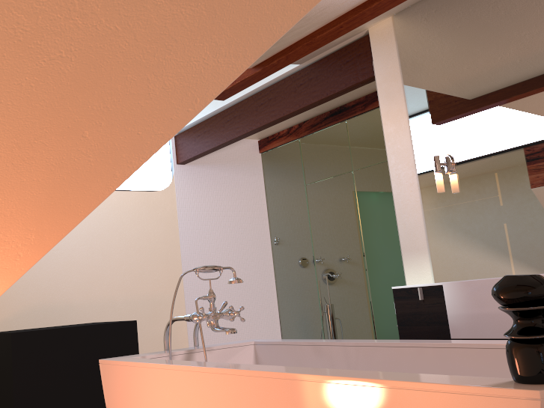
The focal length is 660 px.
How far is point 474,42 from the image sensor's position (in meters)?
3.66

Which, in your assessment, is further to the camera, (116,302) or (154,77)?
(116,302)

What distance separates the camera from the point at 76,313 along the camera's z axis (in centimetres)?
562

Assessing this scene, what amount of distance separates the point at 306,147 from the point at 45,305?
2.81m

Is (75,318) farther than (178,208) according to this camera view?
No

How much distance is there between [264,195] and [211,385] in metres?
4.95

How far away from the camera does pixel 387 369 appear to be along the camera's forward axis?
96.6 inches

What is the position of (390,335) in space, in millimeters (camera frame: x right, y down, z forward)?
(994, 1101, 5579)

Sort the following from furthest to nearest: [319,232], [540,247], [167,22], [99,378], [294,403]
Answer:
[319,232]
[99,378]
[540,247]
[294,403]
[167,22]

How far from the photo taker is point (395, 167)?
412 cm

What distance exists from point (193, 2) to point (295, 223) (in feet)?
17.4

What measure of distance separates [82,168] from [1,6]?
0.49m

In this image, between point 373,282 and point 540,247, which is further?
point 373,282

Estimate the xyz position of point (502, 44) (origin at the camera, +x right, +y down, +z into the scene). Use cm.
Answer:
(121, -84, 351)

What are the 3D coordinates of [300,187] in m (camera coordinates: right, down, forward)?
(0.28, -0.16, 6.54)

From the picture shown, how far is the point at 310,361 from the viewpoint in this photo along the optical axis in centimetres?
281

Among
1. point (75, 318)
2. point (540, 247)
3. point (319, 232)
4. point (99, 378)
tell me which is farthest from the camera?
point (319, 232)

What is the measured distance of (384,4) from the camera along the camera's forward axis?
9.33ft

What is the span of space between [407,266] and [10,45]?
3164 mm

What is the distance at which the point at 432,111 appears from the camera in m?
3.88

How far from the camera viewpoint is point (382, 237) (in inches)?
222

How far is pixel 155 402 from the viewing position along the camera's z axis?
2428mm

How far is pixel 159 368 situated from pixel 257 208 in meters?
4.57
